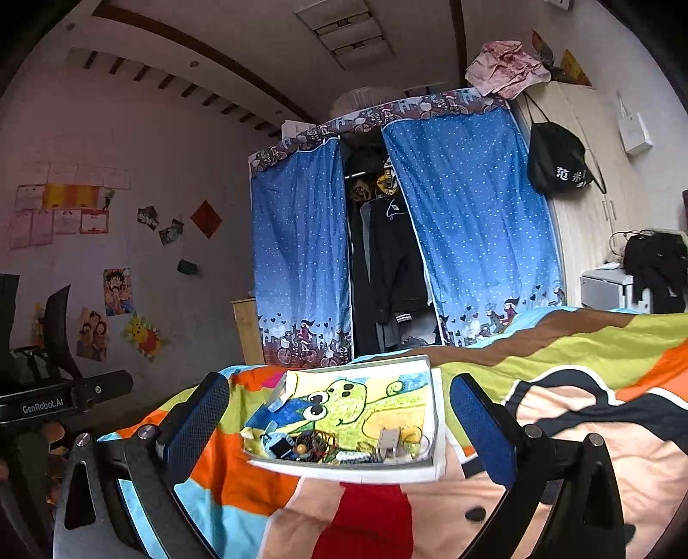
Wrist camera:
**Could you estimate how far the spot at (228,465) is from the camera?**
1.3 feet

**How far into the scene is the spot at (185,243), counting from the camera?**
7.2 feet

**Tell me which of the spot at (472,419) and the spot at (398,257) sits nearer to the lens.**
the spot at (472,419)

